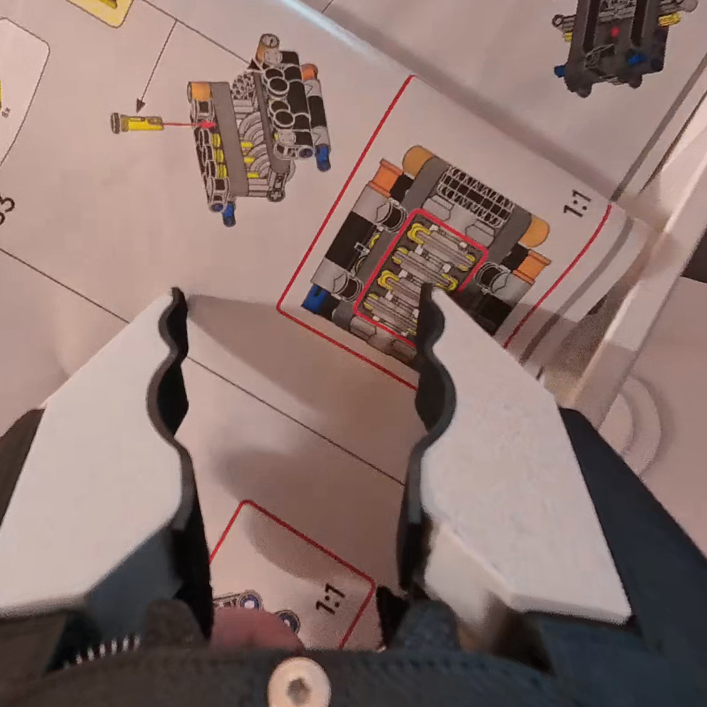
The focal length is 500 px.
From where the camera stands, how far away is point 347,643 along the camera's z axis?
13.7 centimetres

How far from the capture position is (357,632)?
13.7 centimetres

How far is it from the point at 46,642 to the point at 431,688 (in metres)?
0.04

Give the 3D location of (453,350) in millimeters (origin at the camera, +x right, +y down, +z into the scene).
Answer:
(20, -1, 108)

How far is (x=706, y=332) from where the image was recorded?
30.9 centimetres

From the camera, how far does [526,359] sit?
14.0 cm

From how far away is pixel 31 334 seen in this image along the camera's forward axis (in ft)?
0.40

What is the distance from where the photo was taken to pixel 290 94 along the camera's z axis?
128 millimetres

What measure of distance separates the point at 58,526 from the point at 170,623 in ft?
0.07

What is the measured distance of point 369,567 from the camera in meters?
0.14

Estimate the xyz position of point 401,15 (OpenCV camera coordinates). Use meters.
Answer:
(0.014, -0.109, 0.162)

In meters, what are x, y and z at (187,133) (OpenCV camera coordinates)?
(-0.044, -0.057, 0.125)

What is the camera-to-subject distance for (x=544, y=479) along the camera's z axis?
0.08 metres

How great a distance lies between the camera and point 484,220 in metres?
0.14

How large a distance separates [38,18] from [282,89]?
67mm
